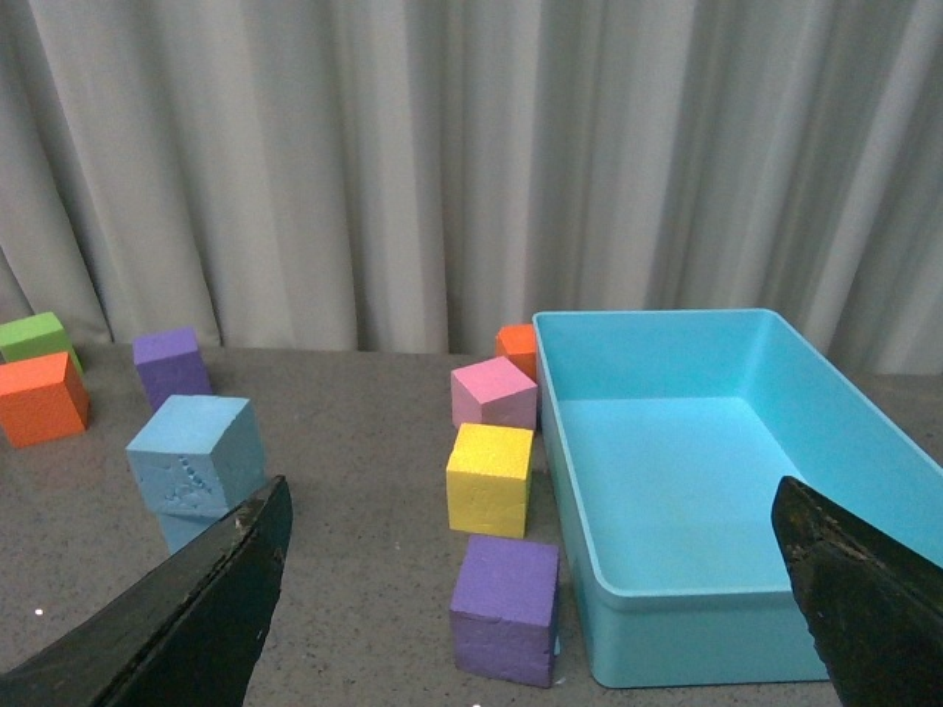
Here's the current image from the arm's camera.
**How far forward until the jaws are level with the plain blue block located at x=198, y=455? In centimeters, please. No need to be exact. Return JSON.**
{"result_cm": 21}

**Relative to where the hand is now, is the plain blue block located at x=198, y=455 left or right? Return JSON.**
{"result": "left"}

